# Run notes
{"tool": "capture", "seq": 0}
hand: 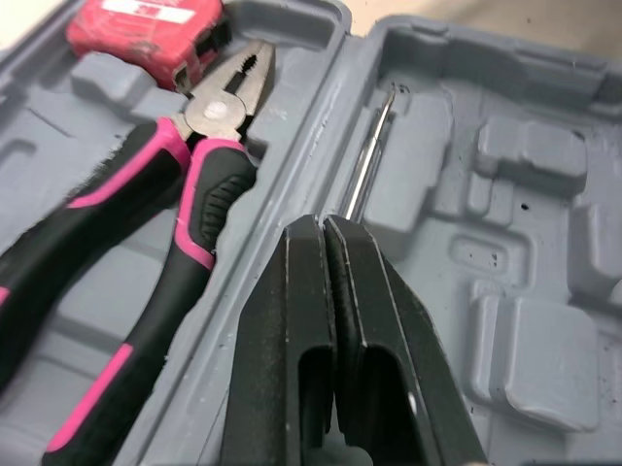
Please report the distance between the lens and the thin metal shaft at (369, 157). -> 5.0 inches.
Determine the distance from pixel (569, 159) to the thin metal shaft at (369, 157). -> 2.7 inches.
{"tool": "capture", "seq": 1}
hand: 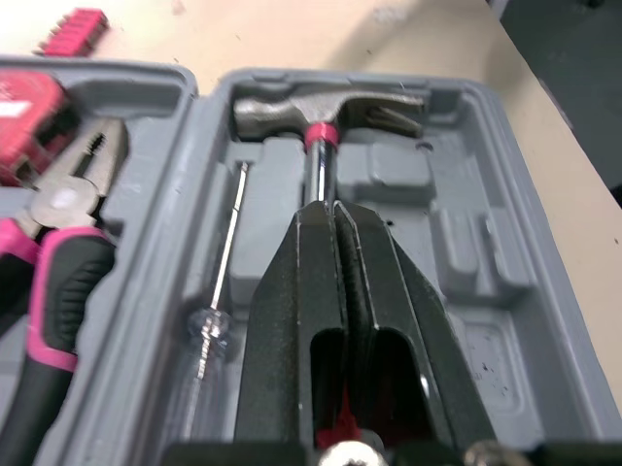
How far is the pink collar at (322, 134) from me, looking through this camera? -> 5.6 inches.
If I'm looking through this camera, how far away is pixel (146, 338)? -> 3.8 inches.
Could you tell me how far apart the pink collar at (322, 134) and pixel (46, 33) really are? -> 8.2 inches.
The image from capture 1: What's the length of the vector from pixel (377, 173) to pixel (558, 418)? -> 3.5 inches.
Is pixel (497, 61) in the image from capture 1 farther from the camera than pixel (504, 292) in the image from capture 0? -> Yes.
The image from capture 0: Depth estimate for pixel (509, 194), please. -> 5.2 inches.
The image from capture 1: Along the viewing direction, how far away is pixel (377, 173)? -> 5.3 inches.
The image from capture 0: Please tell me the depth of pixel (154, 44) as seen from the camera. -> 5.5 inches.
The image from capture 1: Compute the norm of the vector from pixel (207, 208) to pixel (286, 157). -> 1.4 inches.
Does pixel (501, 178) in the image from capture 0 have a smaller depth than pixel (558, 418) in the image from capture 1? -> No.
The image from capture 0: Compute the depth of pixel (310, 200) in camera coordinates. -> 4.5 inches.
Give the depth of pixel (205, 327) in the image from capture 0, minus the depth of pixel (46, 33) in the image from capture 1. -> -5.3 inches.
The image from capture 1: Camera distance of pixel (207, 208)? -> 5.0 inches.
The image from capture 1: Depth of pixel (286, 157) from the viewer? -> 5.6 inches.
